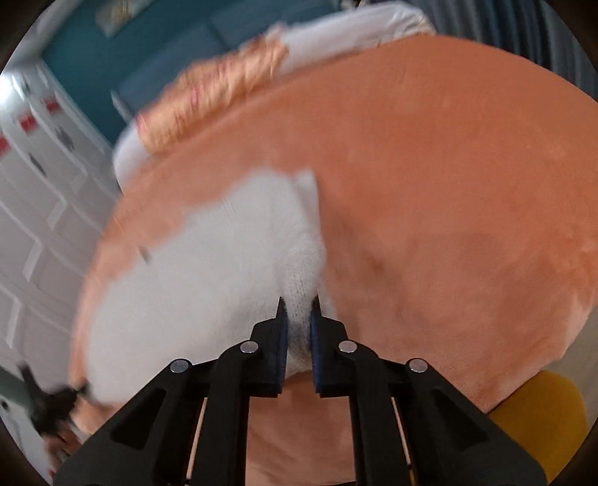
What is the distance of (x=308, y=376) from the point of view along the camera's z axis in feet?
0.501

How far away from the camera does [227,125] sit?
64.2cm

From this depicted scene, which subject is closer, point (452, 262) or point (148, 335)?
point (452, 262)

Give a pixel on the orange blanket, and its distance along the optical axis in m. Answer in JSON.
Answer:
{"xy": [449, 187], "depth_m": 0.186}

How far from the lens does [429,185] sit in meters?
0.197

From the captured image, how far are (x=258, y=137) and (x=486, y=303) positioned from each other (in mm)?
477

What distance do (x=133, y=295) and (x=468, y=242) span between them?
47.1 centimetres

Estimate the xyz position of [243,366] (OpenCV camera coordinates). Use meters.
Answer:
(-0.020, 0.044, 0.073)

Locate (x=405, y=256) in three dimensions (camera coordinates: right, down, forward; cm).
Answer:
(8.7, 1.0, 17.2)

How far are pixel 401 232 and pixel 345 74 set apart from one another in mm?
554

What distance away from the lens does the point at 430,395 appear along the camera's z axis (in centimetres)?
5.3

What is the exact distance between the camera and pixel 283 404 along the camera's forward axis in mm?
147

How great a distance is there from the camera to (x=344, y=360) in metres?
0.077

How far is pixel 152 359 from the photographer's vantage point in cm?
22.7

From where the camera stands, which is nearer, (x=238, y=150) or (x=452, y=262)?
(x=452, y=262)

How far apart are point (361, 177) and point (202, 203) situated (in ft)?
0.942

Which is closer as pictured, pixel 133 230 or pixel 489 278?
pixel 489 278

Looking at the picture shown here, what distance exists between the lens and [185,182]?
0.507 m
